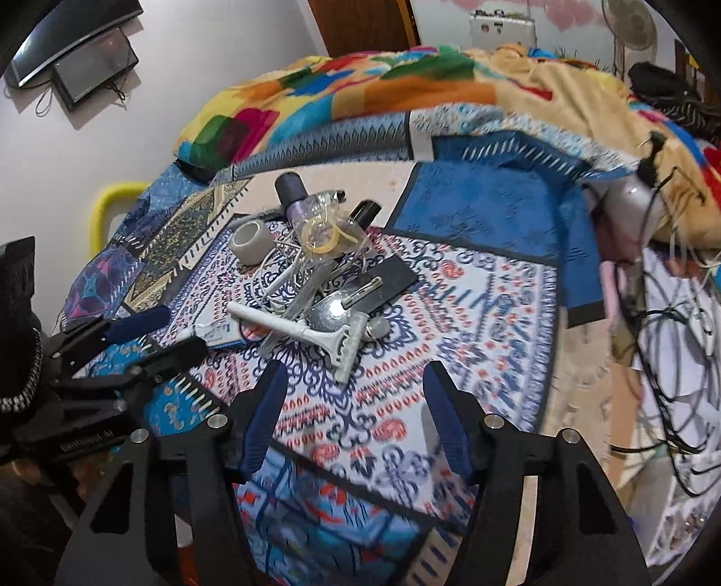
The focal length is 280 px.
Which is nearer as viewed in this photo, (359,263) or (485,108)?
(359,263)

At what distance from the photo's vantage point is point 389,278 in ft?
0.57

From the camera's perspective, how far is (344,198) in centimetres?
24.2

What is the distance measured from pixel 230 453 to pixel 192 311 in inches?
7.86

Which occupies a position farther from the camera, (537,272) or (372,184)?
(372,184)

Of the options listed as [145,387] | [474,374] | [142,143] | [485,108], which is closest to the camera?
[145,387]

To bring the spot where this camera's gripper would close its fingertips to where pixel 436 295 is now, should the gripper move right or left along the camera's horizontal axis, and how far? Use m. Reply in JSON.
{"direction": "right", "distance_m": 0.051}

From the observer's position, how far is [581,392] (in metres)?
0.14

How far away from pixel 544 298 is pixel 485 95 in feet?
0.89

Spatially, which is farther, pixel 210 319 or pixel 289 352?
pixel 210 319

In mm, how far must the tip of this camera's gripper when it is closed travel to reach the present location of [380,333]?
38

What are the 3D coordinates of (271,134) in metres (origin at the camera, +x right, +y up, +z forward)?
(-0.150, 0.305, 0.440)

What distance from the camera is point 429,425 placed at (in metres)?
0.13

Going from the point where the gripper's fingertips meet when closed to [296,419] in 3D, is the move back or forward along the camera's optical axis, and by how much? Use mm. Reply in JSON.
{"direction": "forward", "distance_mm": 20}

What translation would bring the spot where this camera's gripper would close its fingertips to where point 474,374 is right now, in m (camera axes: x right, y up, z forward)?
(0.064, -0.004, 0.005)

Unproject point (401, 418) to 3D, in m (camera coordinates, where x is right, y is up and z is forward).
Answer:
(0.026, -0.062, 0.134)

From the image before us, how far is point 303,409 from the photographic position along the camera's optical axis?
152mm

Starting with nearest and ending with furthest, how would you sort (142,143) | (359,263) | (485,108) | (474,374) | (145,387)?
(145,387) → (474,374) → (359,263) → (485,108) → (142,143)

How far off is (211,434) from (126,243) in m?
0.45

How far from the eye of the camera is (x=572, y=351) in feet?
0.49

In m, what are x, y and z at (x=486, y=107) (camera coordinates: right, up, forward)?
(0.155, 0.220, 0.238)

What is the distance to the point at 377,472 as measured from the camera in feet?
0.40

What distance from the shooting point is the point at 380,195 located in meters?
0.23

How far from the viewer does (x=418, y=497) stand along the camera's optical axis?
4.26 inches

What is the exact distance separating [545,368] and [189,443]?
0.16 metres

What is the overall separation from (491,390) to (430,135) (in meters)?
0.28

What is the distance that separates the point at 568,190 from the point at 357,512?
33.3 centimetres
